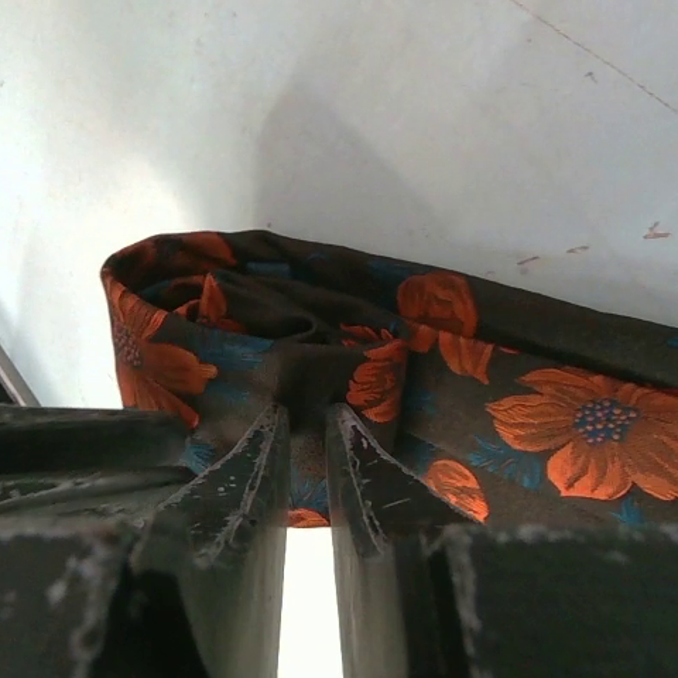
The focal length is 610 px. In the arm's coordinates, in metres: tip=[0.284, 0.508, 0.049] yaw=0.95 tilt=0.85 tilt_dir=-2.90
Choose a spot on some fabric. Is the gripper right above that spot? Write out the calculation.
Fabric: at (571, 415)
Spot straight below the gripper: (305, 412)
Gap right in the picture ≈ 0.054 m
Gap up in the picture ≈ 0.007 m
Picture right, in the arm's axes = (cos(yaw), sin(yaw)) = (cos(0.95), sin(0.95)) = (0.582, 0.813)
Picture up, in the arm's axes = (-sin(yaw), cos(yaw)) = (-0.813, 0.582)
Move = gap right × picture right + gap up × picture up = 0.054 × (0.582, 0.813) + 0.007 × (-0.813, 0.582) = (0.026, 0.048) m
Goal = tip + move = (0.284, 0.508) + (0.026, 0.048) = (0.310, 0.556) m
Length of the move = √(0.026² + 0.048²) = 0.055 m
Lined up (within 0.02 m)? 0.055 ≥ 0.02, so no
